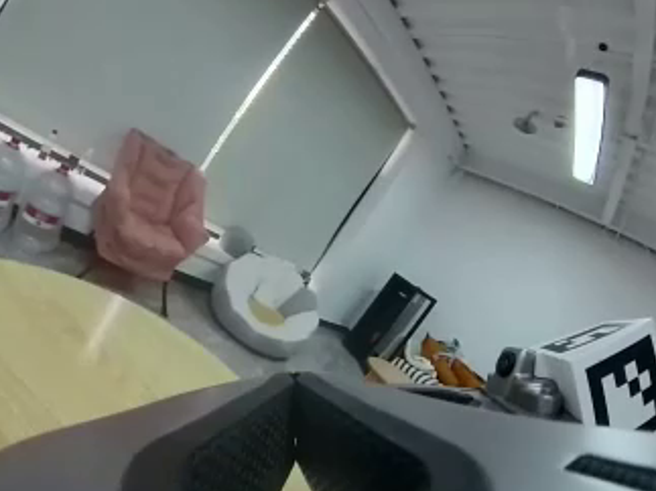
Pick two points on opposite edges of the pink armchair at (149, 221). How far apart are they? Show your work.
Physical span ≈ 59.7 cm
Edges: (100, 195), (197, 247)
Apparent span = √((197 − 100)² + (247 − 195)²) = 110 px
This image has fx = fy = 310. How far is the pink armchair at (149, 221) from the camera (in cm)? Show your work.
Distance = focal length × physical span / apparent span = 310 × 59.7 / 110 = 168.2 cm
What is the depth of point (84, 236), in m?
1.77
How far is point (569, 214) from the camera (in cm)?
270.2
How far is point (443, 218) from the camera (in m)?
3.55
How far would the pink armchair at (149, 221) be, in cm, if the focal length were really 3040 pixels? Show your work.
Distance = focal length × physical span / apparent span = 3040 × 59.7 / 110 = 1649.9 cm
